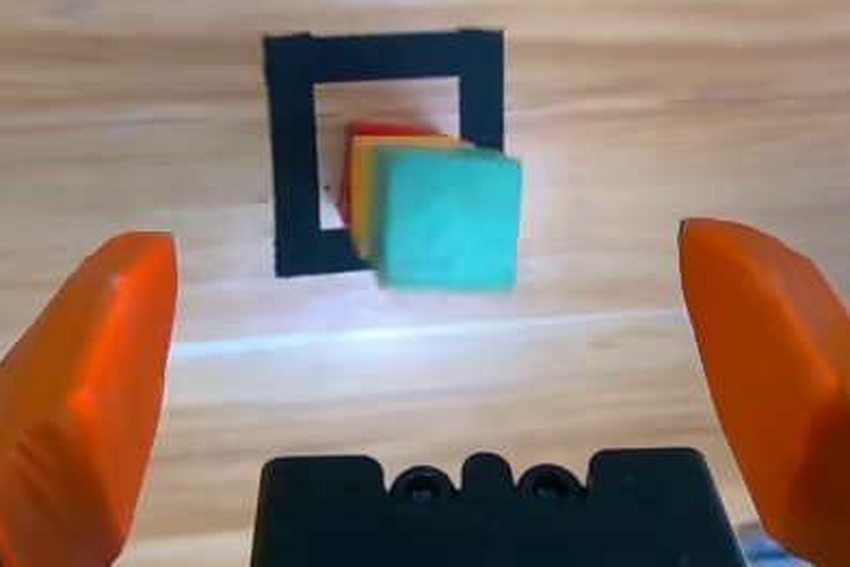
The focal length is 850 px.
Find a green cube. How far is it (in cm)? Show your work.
Pixel: (444, 226)
Endpoints: (373, 214), (518, 223)
Apparent size = √((518 − 373)² + (223 − 214)²) = 145 px
True size ≈ 4.3 cm
Depth = focal length × true size / apparent size = 850 × 4.3 / 145 = 25.2 cm
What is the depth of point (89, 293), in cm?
11.4
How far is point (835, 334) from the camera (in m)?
0.102
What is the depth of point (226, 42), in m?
0.352
